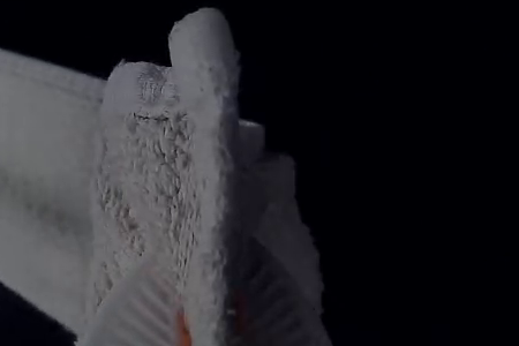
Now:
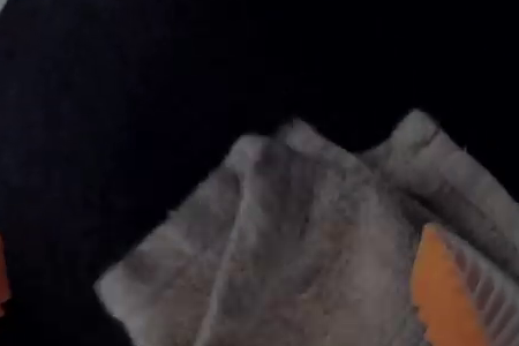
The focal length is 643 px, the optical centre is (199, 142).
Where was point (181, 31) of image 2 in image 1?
out of view
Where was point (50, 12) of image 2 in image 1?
out of view
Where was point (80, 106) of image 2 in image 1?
out of view
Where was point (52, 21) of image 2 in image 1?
out of view
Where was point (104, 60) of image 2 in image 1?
out of view
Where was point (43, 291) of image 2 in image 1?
out of view
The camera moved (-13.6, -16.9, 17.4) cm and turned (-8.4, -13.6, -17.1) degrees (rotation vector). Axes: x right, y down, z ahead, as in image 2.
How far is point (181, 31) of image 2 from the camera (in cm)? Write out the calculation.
Same point in image 1: out of view, so can't triangulate
Depth by eye: about 28.4 cm
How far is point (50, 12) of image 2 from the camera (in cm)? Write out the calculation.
Same point in image 1: out of view, so can't triangulate
Depth by eye: about 35.6 cm
